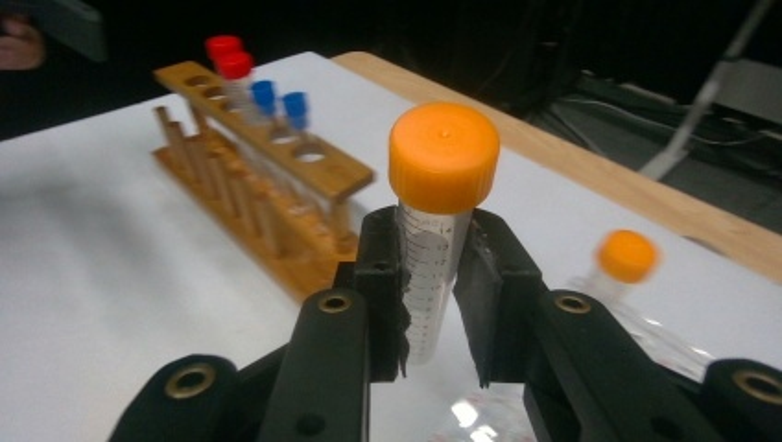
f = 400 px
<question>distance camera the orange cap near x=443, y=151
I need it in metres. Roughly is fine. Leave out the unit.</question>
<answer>0.06</answer>
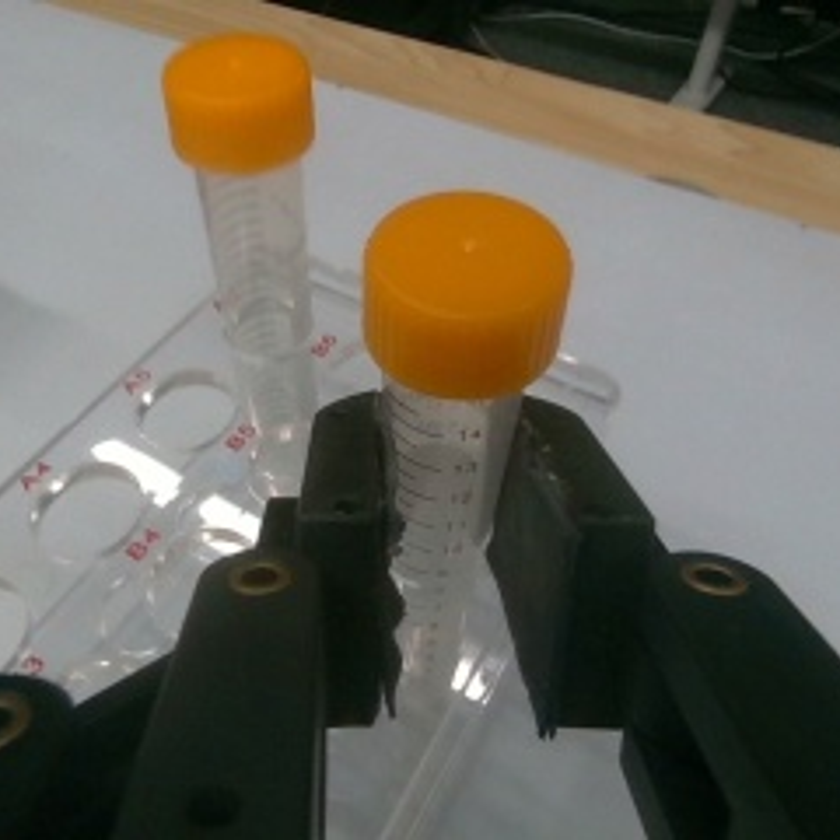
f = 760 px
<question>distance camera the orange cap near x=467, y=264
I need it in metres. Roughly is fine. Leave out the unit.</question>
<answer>0.06</answer>
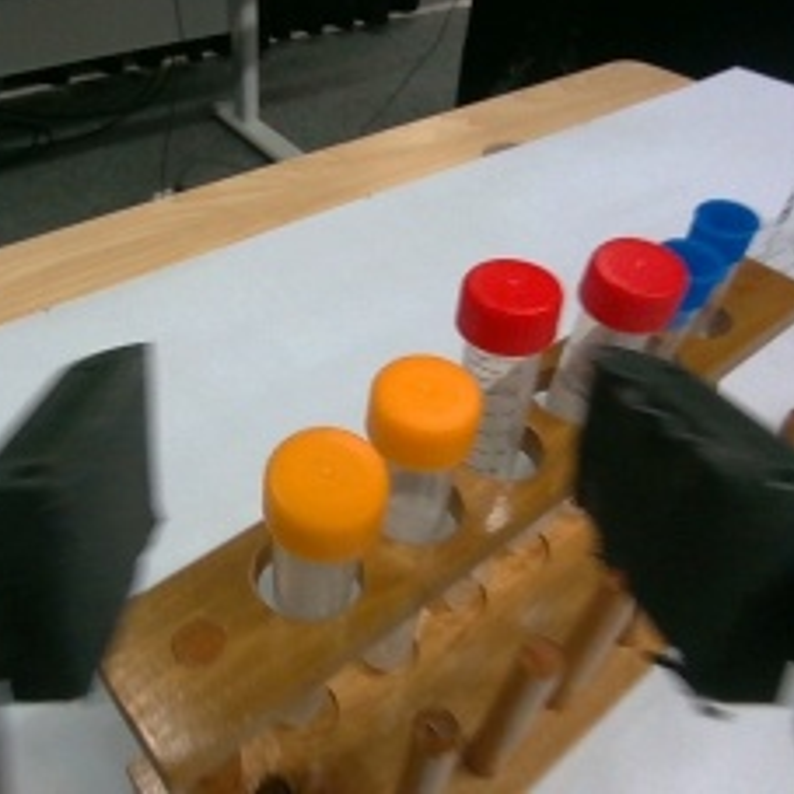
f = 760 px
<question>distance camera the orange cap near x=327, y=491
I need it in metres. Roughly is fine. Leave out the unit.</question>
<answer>0.13</answer>
